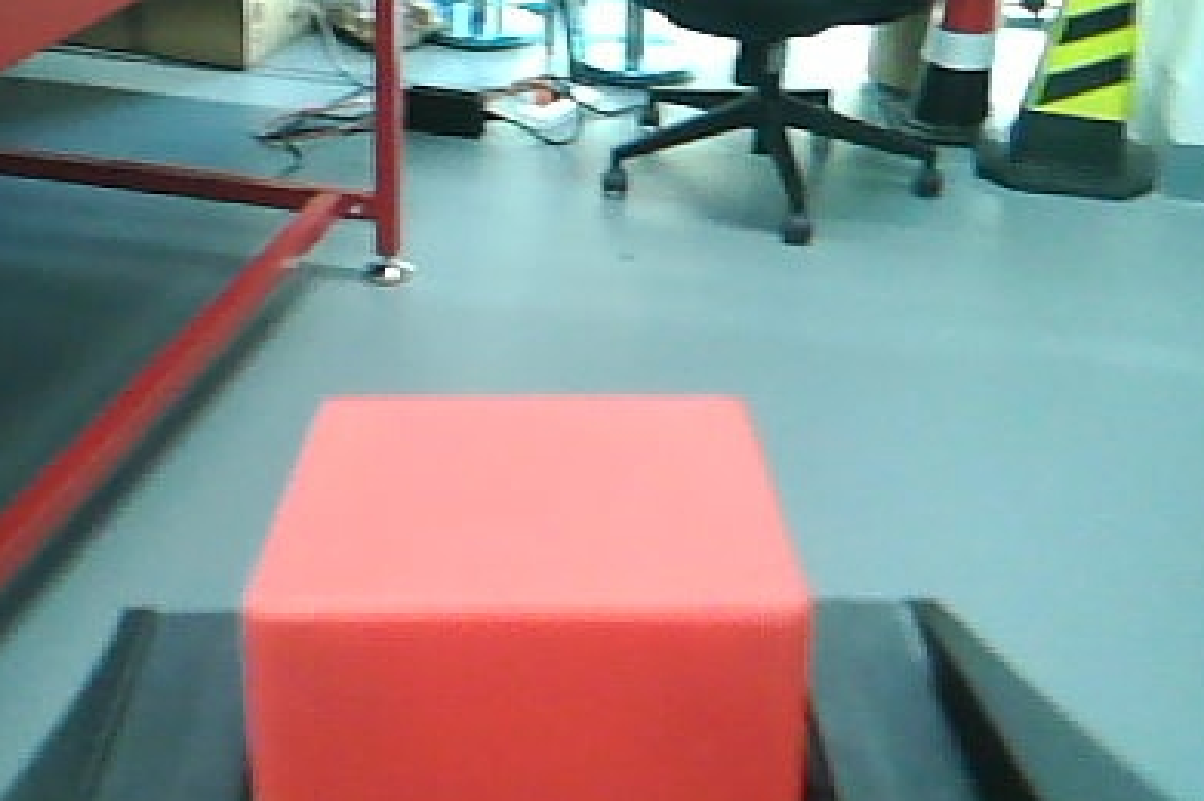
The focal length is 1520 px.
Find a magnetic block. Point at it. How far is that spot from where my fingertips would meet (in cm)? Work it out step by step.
Where the fingertips would meet: pixel (516, 670), depth ≈ 12.0 cm
Magnetic block: pixel (528, 611), depth ≈ 8.4 cm
Forward = object depth - fingertip depth = 8.4 - 12.0 = -3.6 cm
Right of the fingertips ≈ 0.1 cm
Down from the fingertips ≈ -1.2 cm
Distance = sqrt(forward^2 + right^2 + down^2) = sqrt((-3.6)^2 + 0.1^2 + (-1.2)^2) = 3.8 cm
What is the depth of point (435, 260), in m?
2.646
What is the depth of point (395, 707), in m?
0.087
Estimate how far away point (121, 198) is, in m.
2.863
